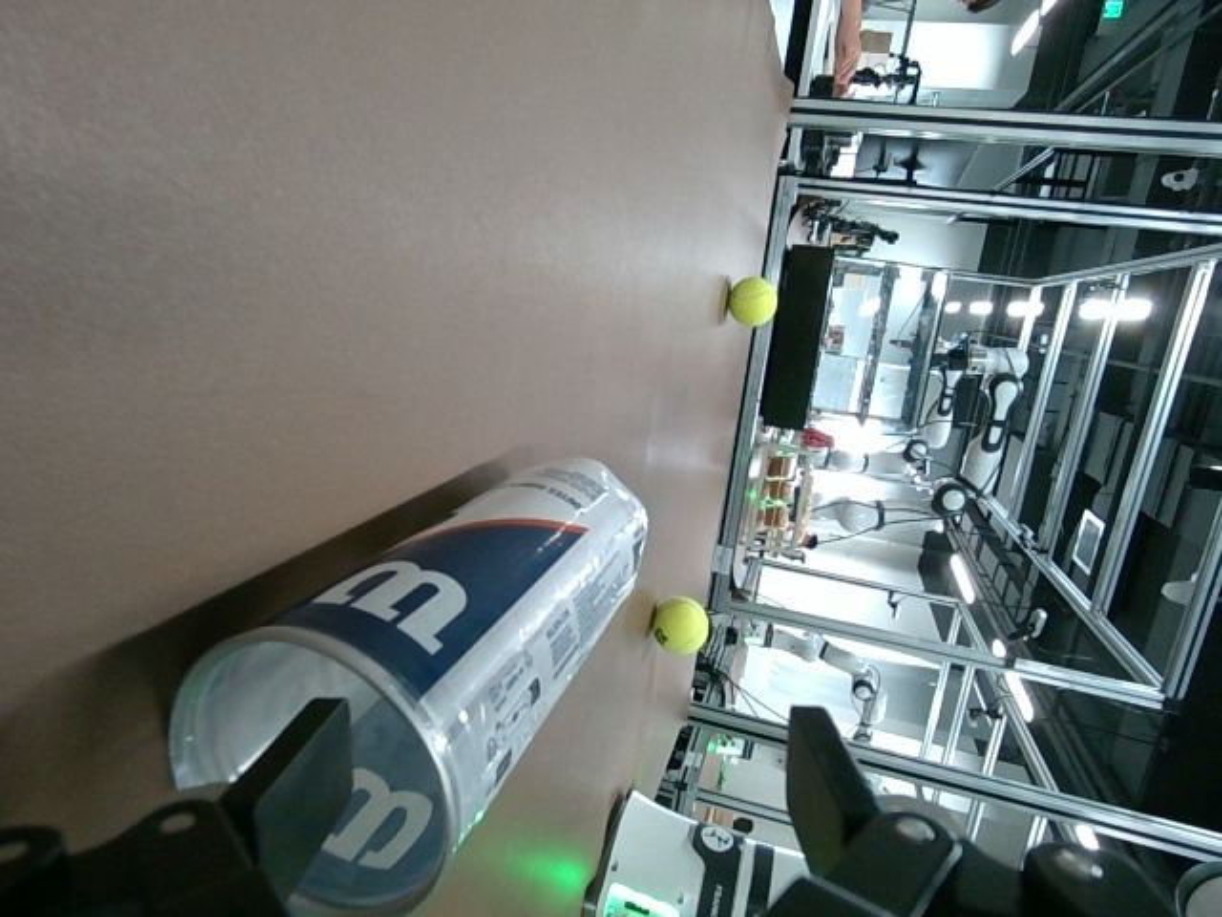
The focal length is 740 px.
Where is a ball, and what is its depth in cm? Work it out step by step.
Location: (680, 619)
Edge pixels: (680, 597), (680, 654)
Apparent size = 654 - 597 = 57 px
Real size ≈ 6.7 cm
Distance = focal length × real size / apparent size = 740 × 6.7 / 57 = 87.0 cm
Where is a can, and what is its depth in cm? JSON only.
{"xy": [451, 644], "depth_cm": 18.2}
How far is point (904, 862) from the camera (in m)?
0.10
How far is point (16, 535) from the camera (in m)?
0.13
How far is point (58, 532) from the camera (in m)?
0.14
